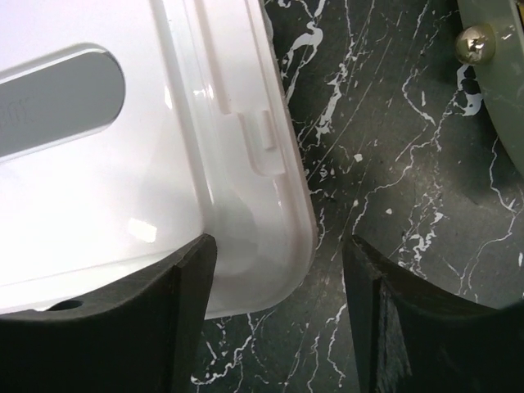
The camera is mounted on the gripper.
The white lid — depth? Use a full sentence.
Relative to the camera, the white lid sits at a depth of 150 mm.

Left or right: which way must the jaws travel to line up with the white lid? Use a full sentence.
For alignment with the white lid, the direction of travel is left.

